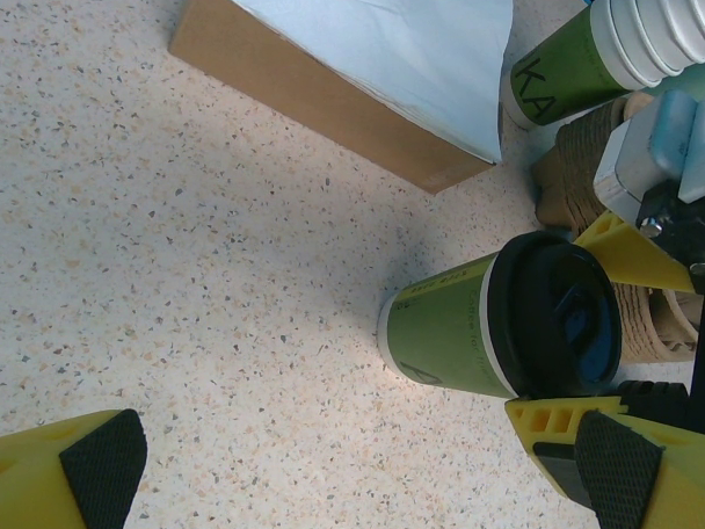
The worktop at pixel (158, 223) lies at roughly 23 cm from the camera.
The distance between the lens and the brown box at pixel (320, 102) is 27 cm.
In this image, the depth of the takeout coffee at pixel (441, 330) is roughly 23 cm.
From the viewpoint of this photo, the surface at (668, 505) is 7 cm away.
